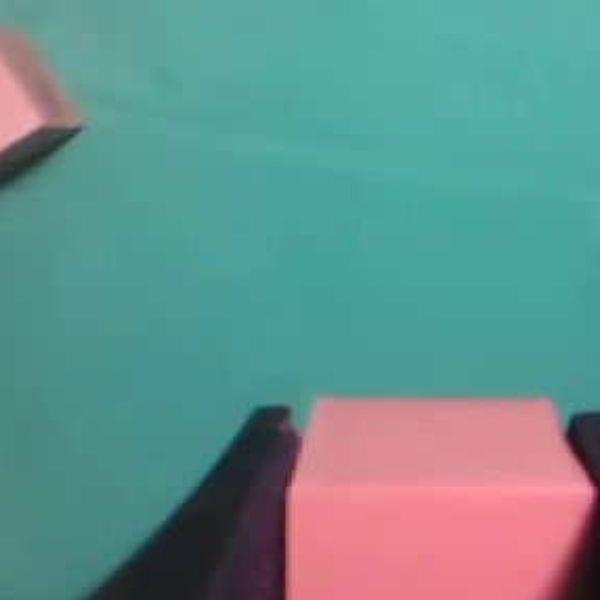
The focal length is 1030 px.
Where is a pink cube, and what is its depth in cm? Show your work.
Position in the image: (441, 512)
Edge pixels: (288, 559), (584, 562)
Apparent size = sqrt((584 - 288)^2 + (562 - 559)^2) = 296 px
True size ≈ 2.9 cm
Distance = focal length * true size / apparent size = 1030 * 2.9 / 296 = 10.1 cm
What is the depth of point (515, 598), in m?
0.10
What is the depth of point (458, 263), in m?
0.29
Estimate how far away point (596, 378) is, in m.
0.29
